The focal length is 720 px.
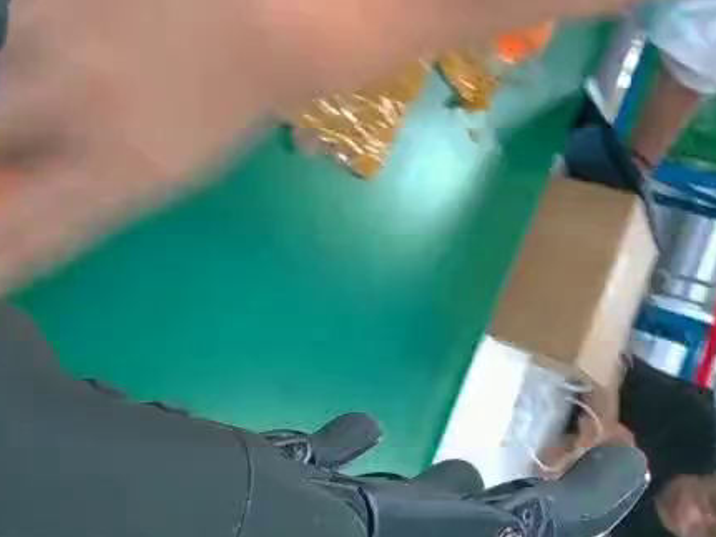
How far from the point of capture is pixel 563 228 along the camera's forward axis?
34.02 inches

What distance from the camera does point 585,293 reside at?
0.832 meters

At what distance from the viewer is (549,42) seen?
0.754 meters

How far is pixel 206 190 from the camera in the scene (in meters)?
0.454
